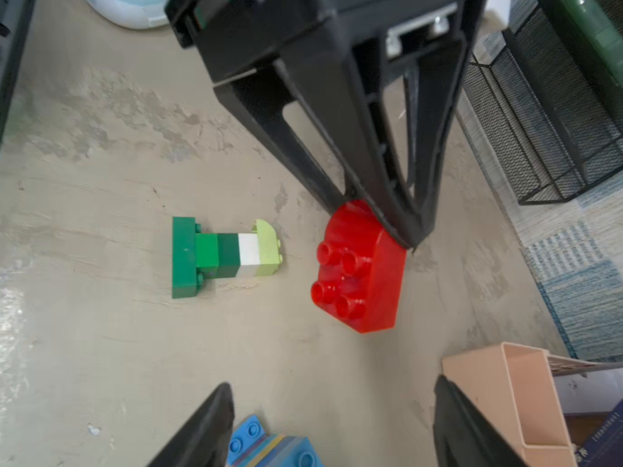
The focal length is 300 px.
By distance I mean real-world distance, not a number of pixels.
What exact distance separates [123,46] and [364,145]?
0.44 meters

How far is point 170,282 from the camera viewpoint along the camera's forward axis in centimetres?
29.5

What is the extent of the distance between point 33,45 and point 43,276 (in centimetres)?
24.7

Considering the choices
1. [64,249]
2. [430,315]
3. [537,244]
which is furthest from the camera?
[537,244]

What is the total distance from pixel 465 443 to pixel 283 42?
10.3cm

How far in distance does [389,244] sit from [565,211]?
1.839 feet

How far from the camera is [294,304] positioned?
0.33 meters

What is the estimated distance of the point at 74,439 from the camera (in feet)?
0.75

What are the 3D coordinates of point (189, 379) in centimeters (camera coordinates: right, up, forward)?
(-10.1, -11.5, 26.7)

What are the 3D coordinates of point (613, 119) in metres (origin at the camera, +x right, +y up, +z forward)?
(0.453, 0.160, 0.420)

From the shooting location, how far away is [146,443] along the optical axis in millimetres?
240

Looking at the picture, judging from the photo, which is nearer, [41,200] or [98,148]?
[41,200]

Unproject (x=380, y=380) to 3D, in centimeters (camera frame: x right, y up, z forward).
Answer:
(7.6, -15.0, 32.9)

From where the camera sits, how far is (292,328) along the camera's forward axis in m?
0.32

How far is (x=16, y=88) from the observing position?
1.057 feet

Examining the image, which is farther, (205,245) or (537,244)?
(537,244)

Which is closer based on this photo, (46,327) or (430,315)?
(46,327)

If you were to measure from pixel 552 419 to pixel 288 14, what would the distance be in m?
0.39

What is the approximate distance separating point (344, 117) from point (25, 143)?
35.4 centimetres

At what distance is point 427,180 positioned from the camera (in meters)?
0.11

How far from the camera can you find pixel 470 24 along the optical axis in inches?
3.49

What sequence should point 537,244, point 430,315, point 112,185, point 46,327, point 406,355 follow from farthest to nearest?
point 537,244 → point 430,315 → point 406,355 → point 112,185 → point 46,327

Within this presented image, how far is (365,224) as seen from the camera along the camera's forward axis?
12.4cm
